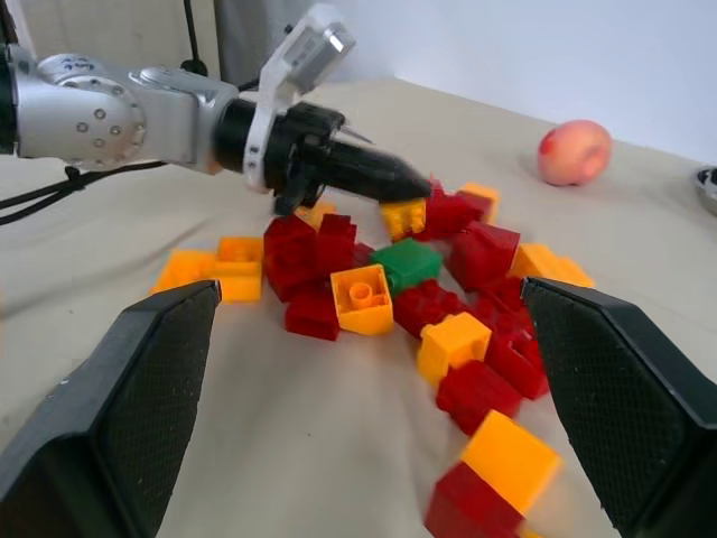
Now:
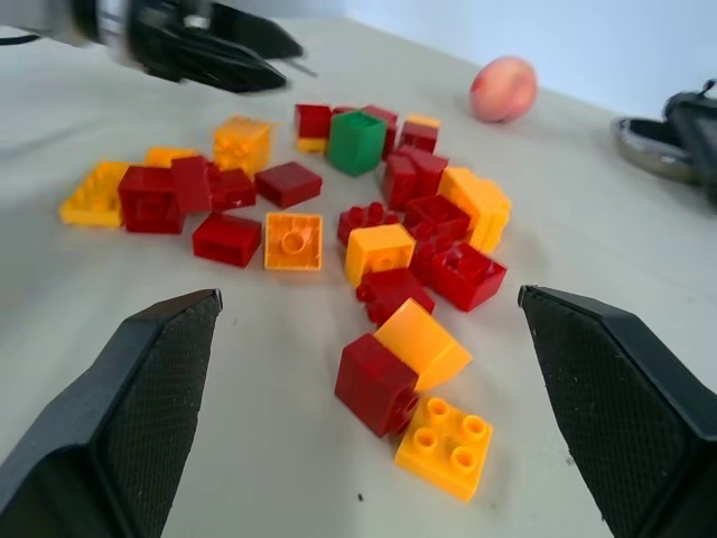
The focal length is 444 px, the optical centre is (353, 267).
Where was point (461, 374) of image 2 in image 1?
[559, 497]
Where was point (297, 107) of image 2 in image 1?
hidden
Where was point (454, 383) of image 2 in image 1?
[553, 509]
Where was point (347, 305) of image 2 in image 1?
[423, 405]
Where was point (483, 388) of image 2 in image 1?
[588, 516]
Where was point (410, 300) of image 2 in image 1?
[495, 410]
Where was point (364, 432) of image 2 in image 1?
out of view
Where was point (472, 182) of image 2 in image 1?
[550, 261]
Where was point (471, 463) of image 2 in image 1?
out of view
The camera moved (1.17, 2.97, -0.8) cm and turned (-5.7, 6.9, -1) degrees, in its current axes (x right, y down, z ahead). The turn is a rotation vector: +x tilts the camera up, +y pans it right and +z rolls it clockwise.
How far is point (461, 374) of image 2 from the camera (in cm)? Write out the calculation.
Match in image 1: (559, 497)
Lens distortion: small
Corrected for the turn = (559, 497) rotated by (5.7, -6.9, 1) degrees = (487, 438)
Parallax in y = 438 - 374 = 64 px
Pixels from centre = 438 - 267 = 171 px
Depth = (focal length · move down - pixels from centre · move ahead) / parallax = (444 · 2.97 - 171 · (-0.8)) / 64 = (1318.68 - (-136.8)) / 64 = 1455.48 / 64 = 22.7 cm
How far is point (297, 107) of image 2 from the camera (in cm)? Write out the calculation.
Match in image 1: hidden, so can't triangulate
Estimated depth ≈ 37.9 cm
